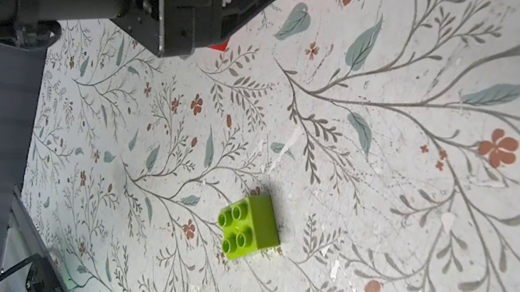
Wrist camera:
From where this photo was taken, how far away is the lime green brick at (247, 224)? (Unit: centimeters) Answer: 26 centimeters, roughly.
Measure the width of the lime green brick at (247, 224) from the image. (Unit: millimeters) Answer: roughly 36 millimeters
